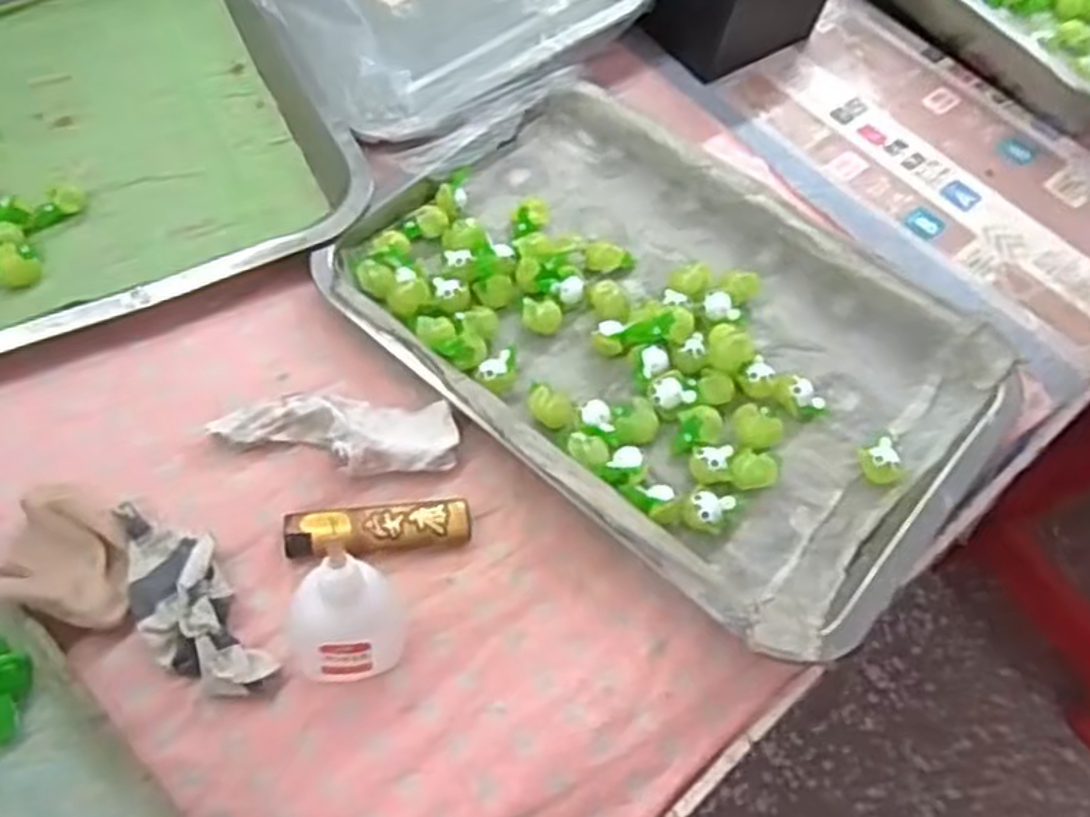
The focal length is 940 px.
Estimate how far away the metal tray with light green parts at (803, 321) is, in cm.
46.5
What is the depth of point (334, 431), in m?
0.42
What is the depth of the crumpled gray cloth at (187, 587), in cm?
38.5
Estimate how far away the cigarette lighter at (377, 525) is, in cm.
41.0
